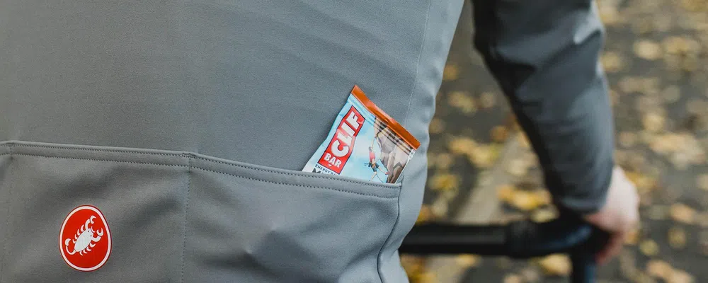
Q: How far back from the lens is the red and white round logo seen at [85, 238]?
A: 61.8 cm
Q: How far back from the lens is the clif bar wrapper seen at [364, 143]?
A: 64.9 cm
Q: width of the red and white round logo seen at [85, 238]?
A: 3.8 cm
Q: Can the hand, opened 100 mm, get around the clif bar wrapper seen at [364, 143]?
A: yes
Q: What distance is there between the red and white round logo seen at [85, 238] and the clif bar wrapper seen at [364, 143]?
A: 22.0 cm
